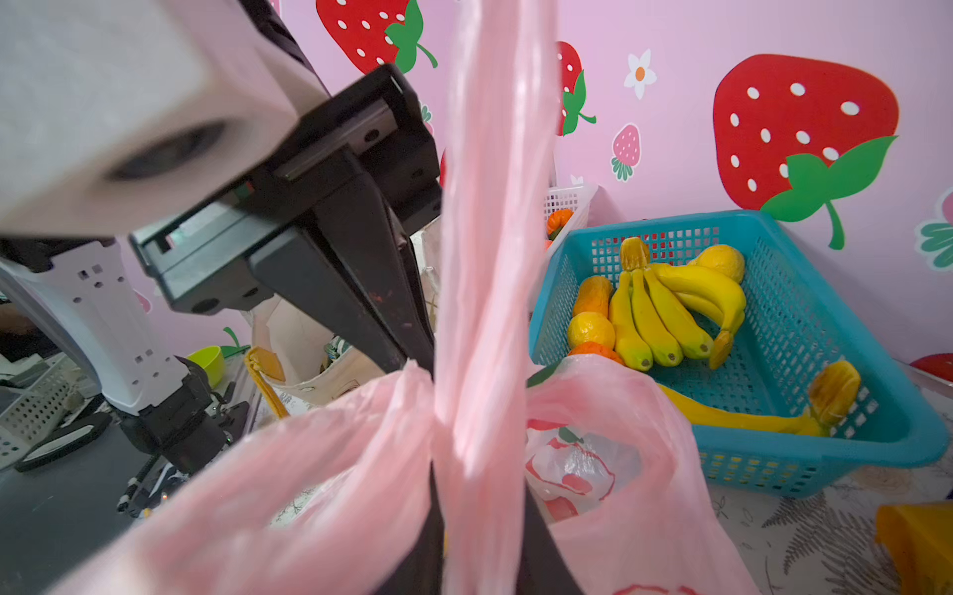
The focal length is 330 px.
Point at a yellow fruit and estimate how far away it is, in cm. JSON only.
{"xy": [590, 327], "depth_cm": 40.2}
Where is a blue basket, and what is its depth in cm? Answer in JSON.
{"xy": [802, 331], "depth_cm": 31.0}
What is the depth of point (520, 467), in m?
0.080
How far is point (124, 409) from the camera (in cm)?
38.1
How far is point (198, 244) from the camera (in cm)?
10.0
